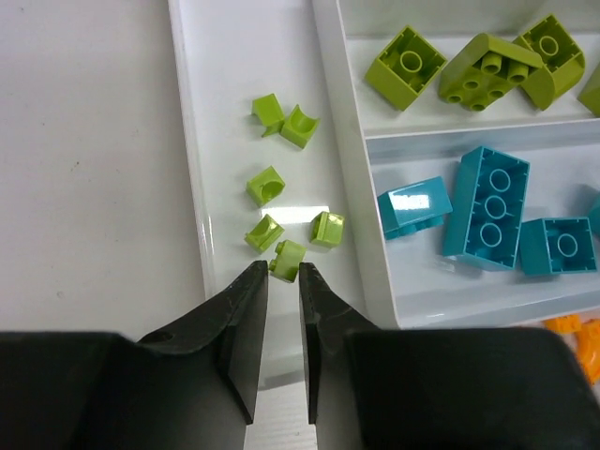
**Question:** An instruction says 'move ___ from the lime green curved lego located at (x=548, y=39) to reach the small lime brick located at (x=328, y=224)' in the camera's view. Which word would make it wrong, right or left?
**Answer:** right

**Question:** After turning the image 90 degrees clockwise, is the small lime brick located at (x=328, y=224) above or below the lime green curved lego located at (x=548, y=39)?
**Answer:** above

